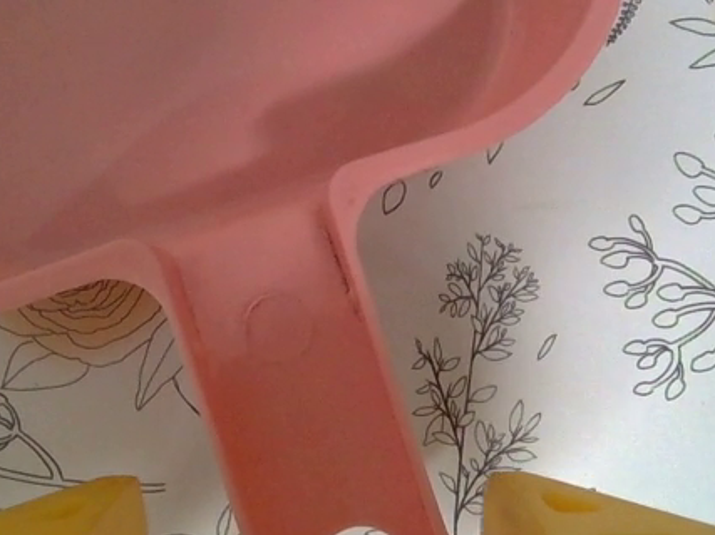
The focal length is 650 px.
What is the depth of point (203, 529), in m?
0.12
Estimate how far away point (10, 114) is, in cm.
11.9
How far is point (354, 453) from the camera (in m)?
0.08
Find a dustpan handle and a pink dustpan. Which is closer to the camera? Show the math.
Dustpan handle: at (305, 413), depth ≈ 8.4 cm
Pink dustpan: at (49, 79), depth ≈ 11.9 cm
Comparison: 8.4 < 11.9
Closer: dustpan handle
